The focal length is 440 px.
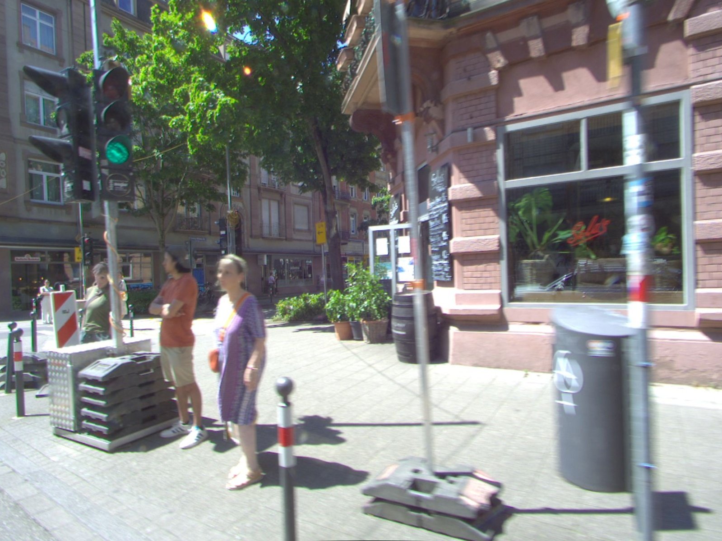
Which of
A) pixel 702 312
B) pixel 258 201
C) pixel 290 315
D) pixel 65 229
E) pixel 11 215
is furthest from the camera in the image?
pixel 258 201

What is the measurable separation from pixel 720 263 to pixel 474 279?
2.64 metres

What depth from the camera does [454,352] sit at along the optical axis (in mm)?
6026

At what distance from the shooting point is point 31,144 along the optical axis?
3945 mm

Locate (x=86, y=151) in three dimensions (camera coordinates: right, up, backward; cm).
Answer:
(-255, 107, -420)

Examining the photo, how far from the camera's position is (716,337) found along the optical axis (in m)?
4.56

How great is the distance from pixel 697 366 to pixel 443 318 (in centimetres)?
291

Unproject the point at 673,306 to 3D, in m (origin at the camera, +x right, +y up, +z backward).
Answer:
(3.42, -0.38, -4.78)

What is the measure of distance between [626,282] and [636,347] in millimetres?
754

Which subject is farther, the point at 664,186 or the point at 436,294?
the point at 436,294

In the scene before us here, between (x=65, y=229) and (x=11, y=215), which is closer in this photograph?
(x=11, y=215)

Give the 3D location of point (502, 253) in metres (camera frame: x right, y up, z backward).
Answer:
(2.01, 0.23, -6.25)

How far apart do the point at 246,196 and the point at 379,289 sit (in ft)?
85.2

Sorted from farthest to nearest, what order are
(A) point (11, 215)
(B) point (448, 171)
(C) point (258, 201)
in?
1. (C) point (258, 201)
2. (A) point (11, 215)
3. (B) point (448, 171)

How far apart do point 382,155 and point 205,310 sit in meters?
1.75

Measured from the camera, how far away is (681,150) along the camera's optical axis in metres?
4.75

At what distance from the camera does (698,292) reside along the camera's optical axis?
15.3 feet

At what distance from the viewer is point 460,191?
6.04m

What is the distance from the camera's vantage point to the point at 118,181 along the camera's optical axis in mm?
4152

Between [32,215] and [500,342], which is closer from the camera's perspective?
[500,342]

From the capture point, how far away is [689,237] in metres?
4.69

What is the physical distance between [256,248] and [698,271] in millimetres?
30302

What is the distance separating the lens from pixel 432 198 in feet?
21.2
